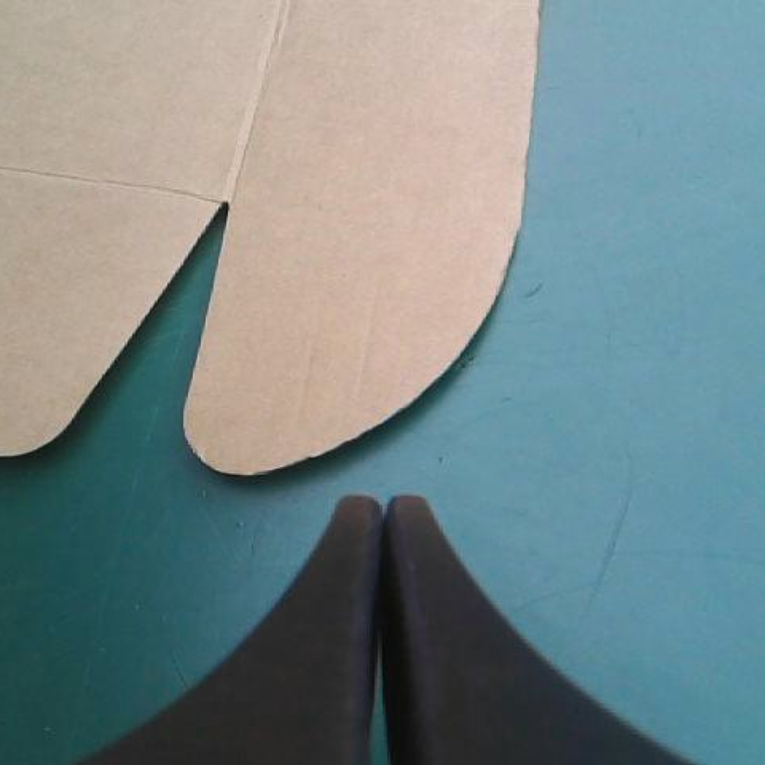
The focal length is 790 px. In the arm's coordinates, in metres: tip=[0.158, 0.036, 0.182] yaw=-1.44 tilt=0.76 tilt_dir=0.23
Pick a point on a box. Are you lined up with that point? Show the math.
Box: at (343, 239)
Going straight down, the gripper lands at: (408, 606)
Gap right in the image ≈ -0.022 m
Gap up in the image ≈ 0.116 m
Image right, in the arm's axes = (cos(yaw), sin(yaw)) = (cos(-1.44), sin(-1.44)) = (0.130, -0.991)
Image up, in the arm's axes = (-sin(yaw), cos(yaw)) = (0.991, 0.130)
Move = gap right × image right + gap up × image up = -0.022 × (0.130, -0.991) + 0.116 × (0.991, 0.130) = (0.112, 0.037) m
New position = tip + move = (0.158, 0.036) + (0.112, 0.037) = (0.270, 0.073) m
Distance to move = √(0.112² + 0.037²) = 0.118 m
Lined up (within 0.02 m)? 0.118 ≥ 0.02, so no
